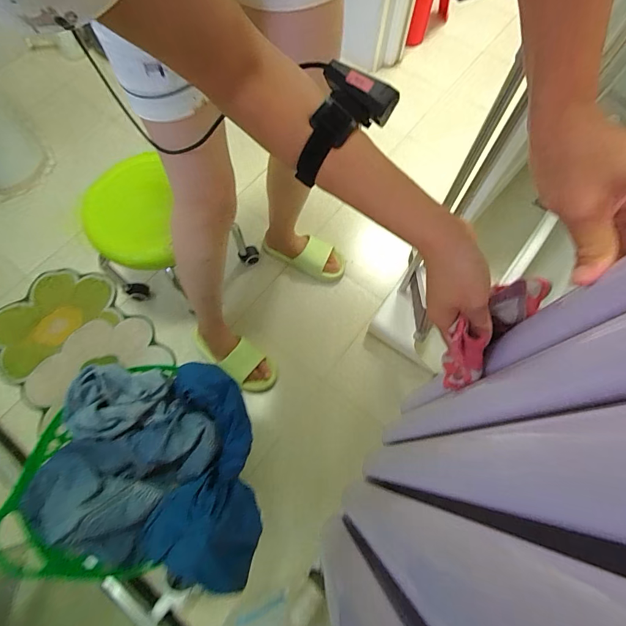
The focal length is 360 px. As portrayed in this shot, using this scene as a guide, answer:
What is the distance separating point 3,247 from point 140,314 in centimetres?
53.5

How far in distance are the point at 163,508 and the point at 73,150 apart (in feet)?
4.41

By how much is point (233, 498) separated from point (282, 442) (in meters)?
0.33

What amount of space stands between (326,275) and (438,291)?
2.296 ft

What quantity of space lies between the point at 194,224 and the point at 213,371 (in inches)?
10.72

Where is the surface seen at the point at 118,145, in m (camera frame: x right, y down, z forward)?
(-0.777, -0.668, 1.435)

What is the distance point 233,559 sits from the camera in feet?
1.80

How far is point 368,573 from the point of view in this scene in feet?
1.74

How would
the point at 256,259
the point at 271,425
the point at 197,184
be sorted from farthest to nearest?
the point at 256,259, the point at 271,425, the point at 197,184

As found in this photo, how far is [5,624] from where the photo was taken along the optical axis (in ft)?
2.35

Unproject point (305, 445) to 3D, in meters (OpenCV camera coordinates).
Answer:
(-0.017, 0.331, 0.893)

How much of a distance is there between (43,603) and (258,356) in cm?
70.9

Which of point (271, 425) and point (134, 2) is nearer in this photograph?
point (134, 2)

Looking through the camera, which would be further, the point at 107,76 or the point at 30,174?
the point at 107,76

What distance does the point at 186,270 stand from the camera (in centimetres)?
72.7

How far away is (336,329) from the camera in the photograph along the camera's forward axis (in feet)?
3.29

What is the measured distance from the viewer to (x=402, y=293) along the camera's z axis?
954mm

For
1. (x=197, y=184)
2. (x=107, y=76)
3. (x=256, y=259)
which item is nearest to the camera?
(x=197, y=184)

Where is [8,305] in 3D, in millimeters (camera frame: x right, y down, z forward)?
(-877, -20, 1033)

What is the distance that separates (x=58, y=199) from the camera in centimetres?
123.4

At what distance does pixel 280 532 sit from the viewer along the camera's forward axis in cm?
79.8

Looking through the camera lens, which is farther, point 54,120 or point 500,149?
point 54,120

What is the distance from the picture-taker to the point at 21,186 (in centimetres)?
119.2
